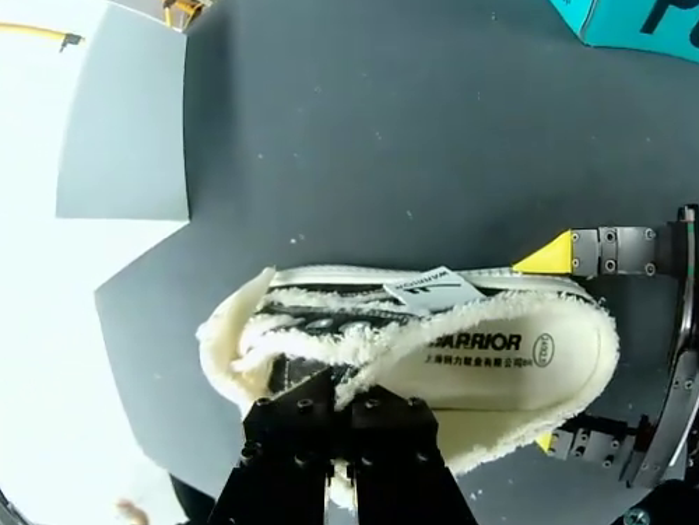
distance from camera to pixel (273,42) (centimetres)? Maybe 20.8 centimetres.
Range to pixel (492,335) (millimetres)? It's roughly 128 millimetres from the lens.
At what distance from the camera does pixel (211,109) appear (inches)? Estimated at 9.4 inches.
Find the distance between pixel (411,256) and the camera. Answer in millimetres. I'd estimate 175 millimetres.
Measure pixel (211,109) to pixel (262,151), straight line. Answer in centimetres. It's about 9.3 centimetres.
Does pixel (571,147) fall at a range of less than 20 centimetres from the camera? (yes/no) Yes.
